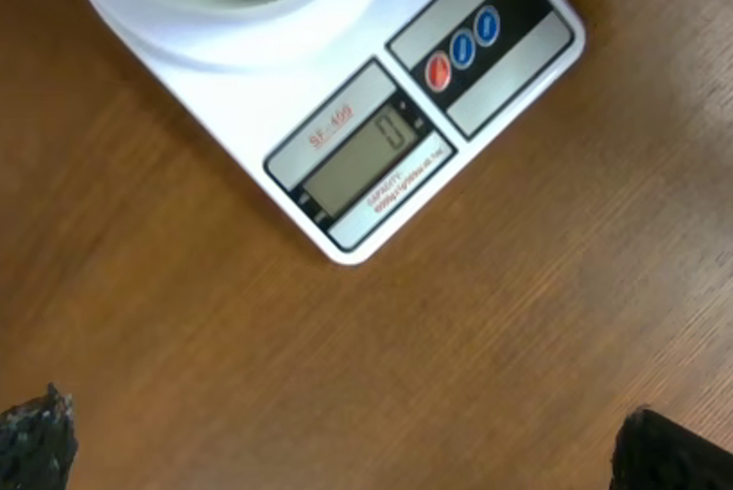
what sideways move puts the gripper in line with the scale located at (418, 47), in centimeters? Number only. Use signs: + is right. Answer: 2.8
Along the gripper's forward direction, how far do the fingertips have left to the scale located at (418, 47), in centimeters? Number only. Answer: 19.0
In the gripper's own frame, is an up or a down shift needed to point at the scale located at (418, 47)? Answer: up
